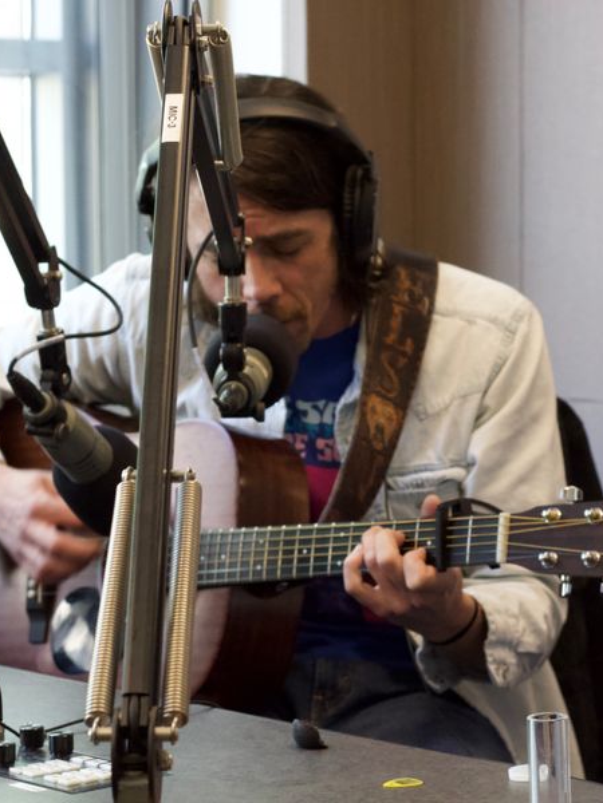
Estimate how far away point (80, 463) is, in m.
2.184
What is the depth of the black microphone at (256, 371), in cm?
247.3
